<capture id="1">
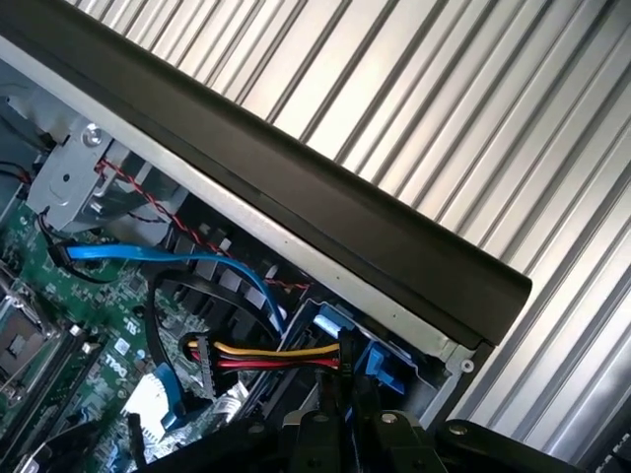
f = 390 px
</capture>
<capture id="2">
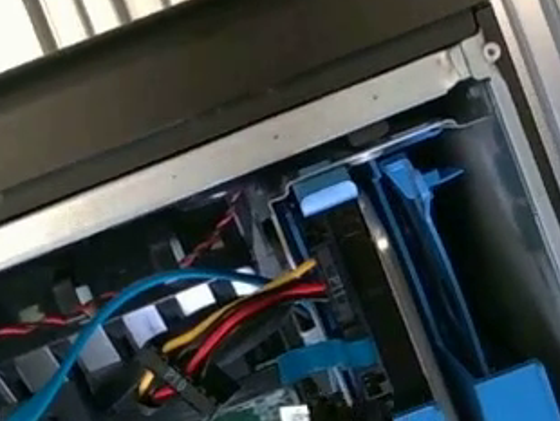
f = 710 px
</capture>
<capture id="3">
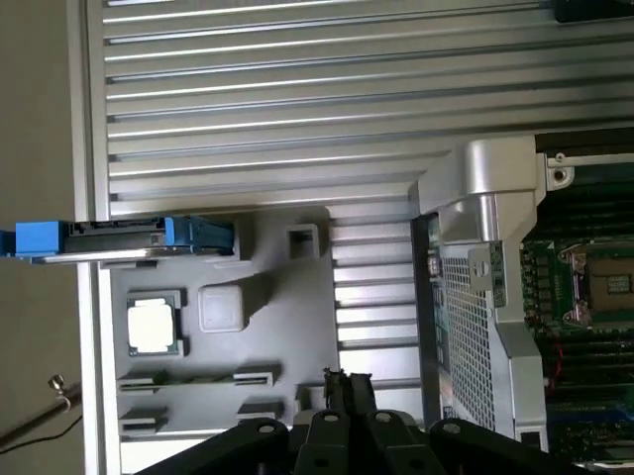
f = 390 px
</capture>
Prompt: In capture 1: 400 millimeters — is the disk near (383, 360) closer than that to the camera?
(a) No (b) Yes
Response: b

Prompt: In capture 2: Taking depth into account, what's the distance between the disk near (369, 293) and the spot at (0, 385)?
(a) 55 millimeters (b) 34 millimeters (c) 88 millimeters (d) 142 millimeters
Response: d

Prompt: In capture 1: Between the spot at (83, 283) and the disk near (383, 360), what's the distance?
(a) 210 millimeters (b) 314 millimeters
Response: b

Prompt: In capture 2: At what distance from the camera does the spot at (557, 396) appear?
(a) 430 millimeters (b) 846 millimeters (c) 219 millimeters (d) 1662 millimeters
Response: c

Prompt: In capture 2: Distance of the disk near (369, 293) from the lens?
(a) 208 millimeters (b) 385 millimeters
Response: a

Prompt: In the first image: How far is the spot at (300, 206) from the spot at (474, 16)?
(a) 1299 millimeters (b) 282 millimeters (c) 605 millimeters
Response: b

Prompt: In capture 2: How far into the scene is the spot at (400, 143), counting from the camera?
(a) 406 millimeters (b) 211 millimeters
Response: b

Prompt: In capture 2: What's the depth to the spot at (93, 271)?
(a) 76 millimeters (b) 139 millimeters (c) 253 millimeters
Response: c

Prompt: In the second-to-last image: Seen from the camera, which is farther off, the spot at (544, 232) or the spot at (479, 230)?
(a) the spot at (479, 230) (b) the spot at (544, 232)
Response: a

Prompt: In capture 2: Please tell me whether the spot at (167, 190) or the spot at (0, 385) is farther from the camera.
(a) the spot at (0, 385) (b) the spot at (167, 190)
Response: a

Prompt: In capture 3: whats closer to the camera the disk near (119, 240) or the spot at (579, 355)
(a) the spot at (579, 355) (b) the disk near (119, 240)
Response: b

